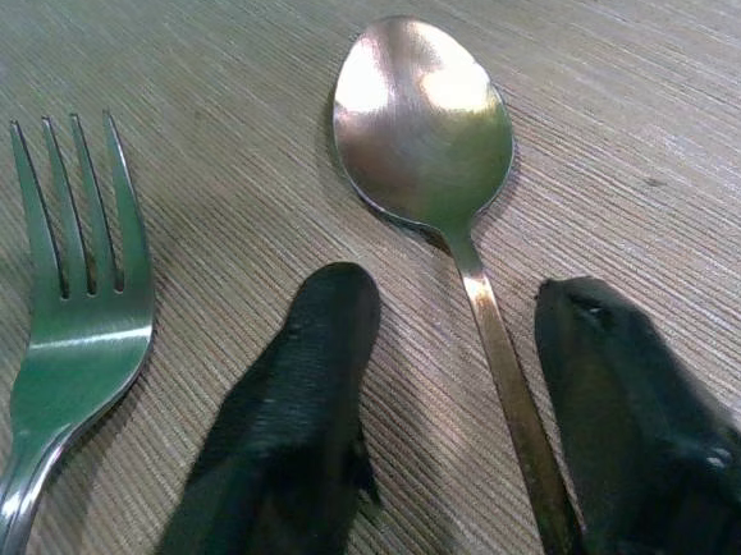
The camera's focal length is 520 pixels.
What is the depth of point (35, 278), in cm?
11.7
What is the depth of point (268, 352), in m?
0.075
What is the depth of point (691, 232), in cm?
11.9
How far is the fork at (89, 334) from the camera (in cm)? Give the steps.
Actual span: about 2.5 cm
Endpoints: (31, 333), (151, 336)
Span in pixels = sqrt((151 - 31)^2 + (336 - 333)^2) = 120 px
Depth = focal length * actual span / span in pixels = 520 * 2.5 / 120 = 10.8 cm
